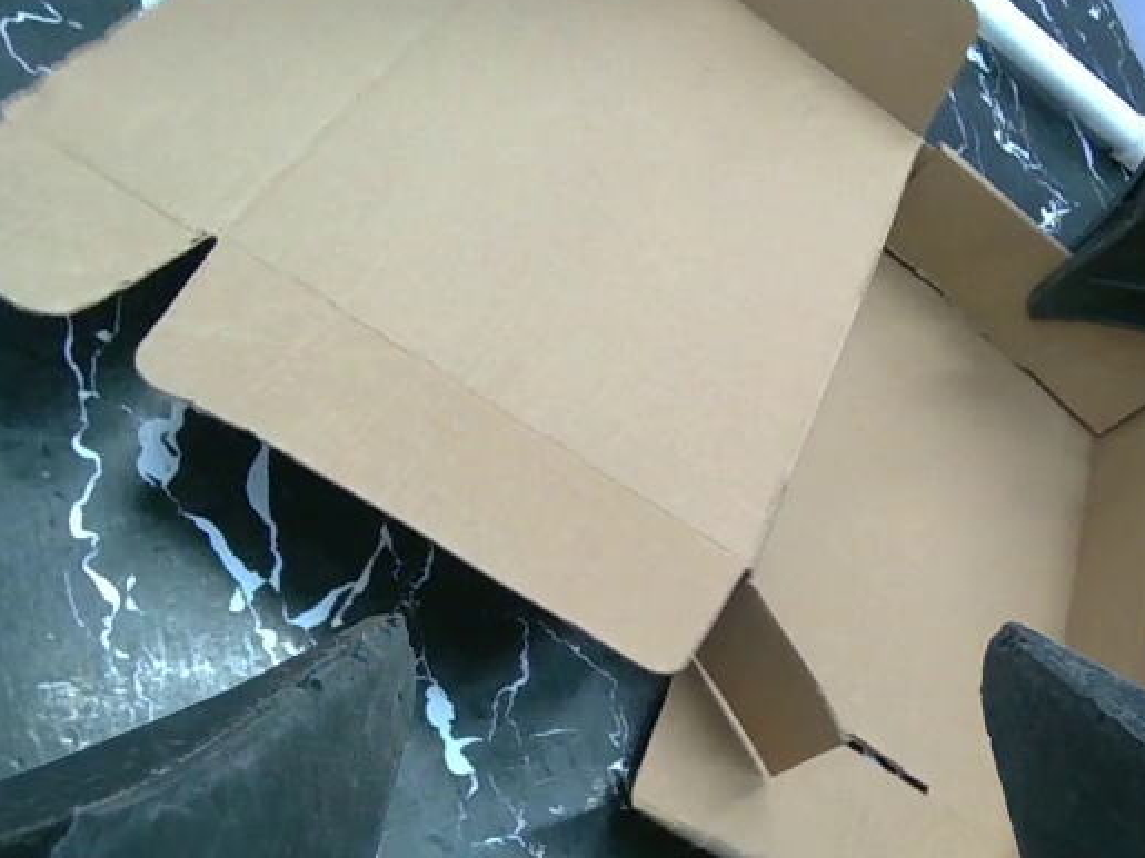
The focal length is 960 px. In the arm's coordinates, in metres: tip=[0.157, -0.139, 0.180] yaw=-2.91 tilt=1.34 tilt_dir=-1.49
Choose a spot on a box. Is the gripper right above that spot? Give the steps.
Box: pixel (605, 254)
Where the gripper would land: (387, 790)
Error right in the picture ≈ 0.035 m
Error up in the picture ≈ 0.174 m
Picture right, in the arm's axes = (cos(yaw), sin(yaw)) = (cos(-2.91), sin(-2.91)) = (-0.973, -0.230)
Picture up, in the arm's axes = (-sin(yaw), cos(yaw)) = (0.230, -0.973)
Move = error right · picture right + error up · picture up = 0.035 · (-0.973, -0.230) + 0.174 · (0.230, -0.973) = (0.006, -0.177) m
Target = tip + move = (0.157, -0.139) + (0.006, -0.177) = (0.163, -0.316) m
Distance to move = √(0.006² + (-0.177)²) = 0.177 m
Lined up (within 0.02 m)? 0.177 ≥ 0.02, so no
